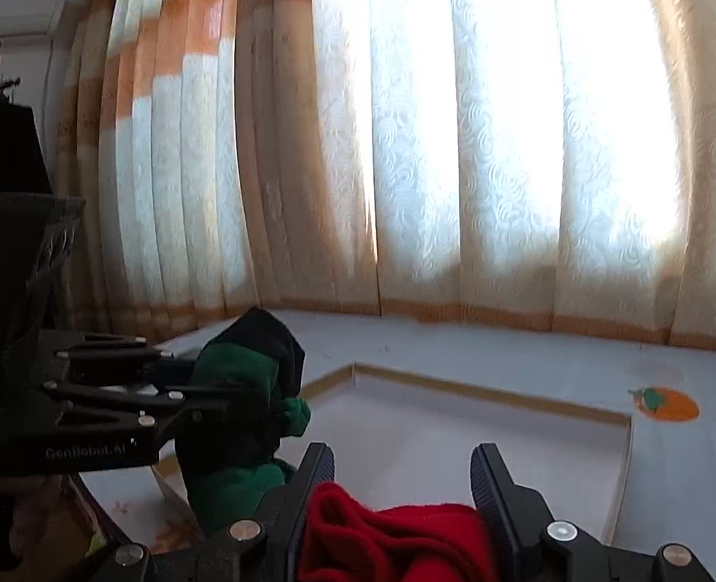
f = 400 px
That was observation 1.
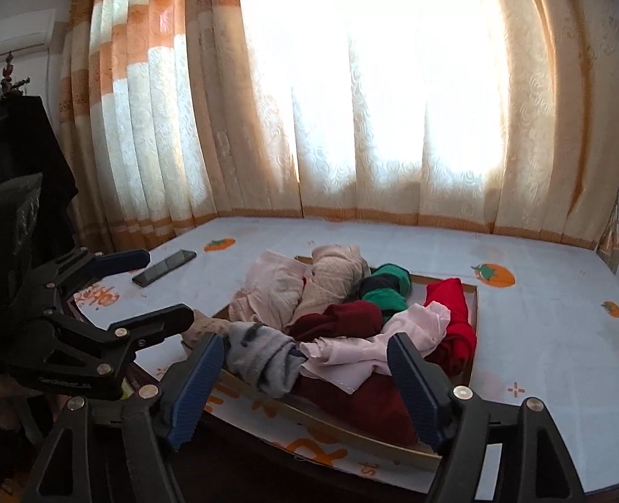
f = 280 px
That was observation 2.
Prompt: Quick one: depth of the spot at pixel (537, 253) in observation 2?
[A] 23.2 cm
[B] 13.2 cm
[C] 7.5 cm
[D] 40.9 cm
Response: D

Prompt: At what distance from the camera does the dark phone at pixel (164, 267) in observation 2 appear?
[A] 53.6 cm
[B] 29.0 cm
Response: A

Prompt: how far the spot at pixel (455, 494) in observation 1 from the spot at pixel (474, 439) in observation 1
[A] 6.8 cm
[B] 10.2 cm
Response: A

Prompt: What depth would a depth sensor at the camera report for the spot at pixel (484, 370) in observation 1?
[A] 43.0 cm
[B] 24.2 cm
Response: A

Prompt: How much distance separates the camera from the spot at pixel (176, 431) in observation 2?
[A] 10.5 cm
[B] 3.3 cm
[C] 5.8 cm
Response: C

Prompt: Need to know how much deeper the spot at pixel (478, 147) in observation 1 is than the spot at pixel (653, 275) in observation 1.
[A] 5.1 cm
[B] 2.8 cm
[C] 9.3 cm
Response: C

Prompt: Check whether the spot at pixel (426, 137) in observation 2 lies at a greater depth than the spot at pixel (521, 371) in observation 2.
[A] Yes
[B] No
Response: A

